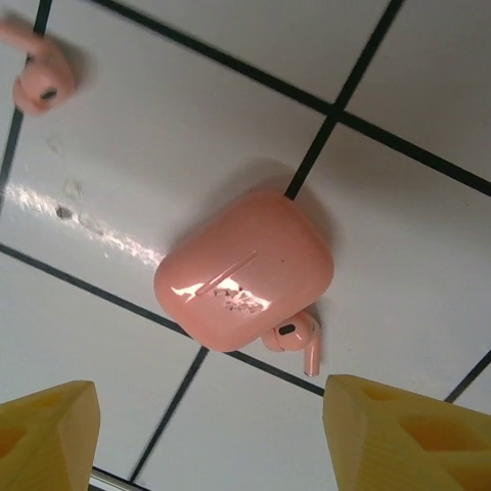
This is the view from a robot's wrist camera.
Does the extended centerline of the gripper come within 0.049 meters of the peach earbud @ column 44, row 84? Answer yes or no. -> No
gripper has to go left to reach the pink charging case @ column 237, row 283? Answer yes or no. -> No
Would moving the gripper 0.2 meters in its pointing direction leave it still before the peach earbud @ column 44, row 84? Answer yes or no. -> No
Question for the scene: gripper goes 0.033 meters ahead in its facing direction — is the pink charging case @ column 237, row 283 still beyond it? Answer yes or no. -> Yes
